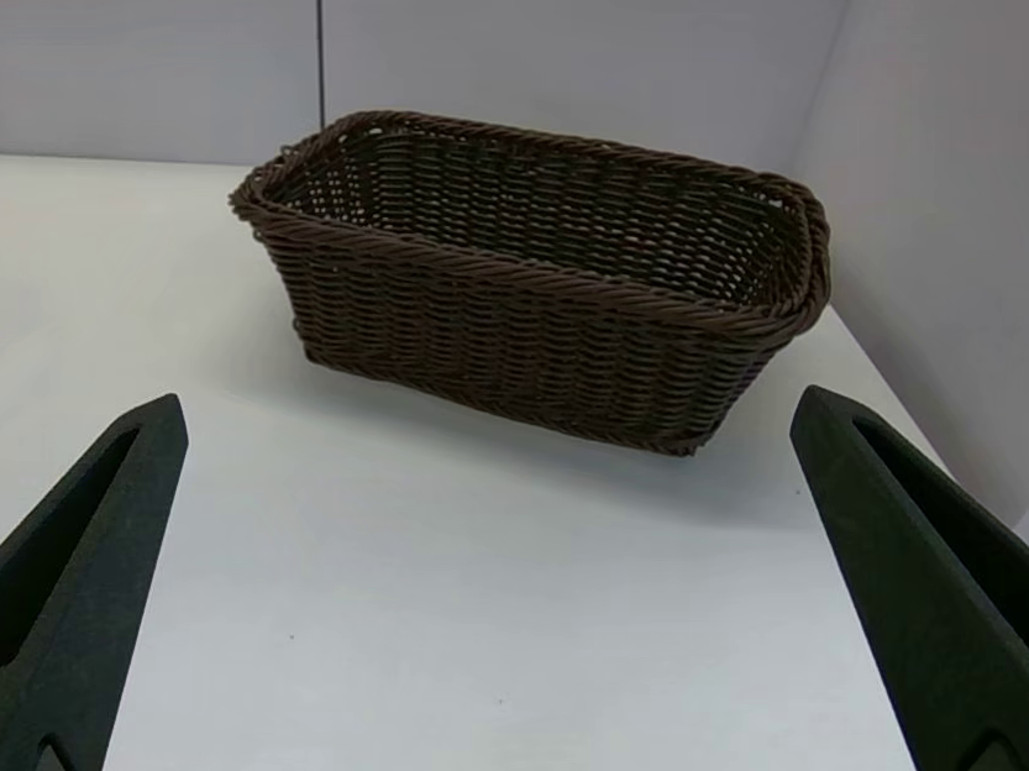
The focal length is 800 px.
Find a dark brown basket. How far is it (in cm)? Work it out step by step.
Position in the image: (541, 273)
Endpoints: (240, 221), (808, 330)
Size in the image = √((808 − 240)² + (330 − 221)²) = 578 px
Actual size ≈ 26.3 cm
Depth = focal length × actual size / size in the image = 800 × 26.3 / 578 = 36.4 cm
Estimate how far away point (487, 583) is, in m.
0.34
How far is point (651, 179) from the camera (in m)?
0.48
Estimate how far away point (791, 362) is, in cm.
48.4
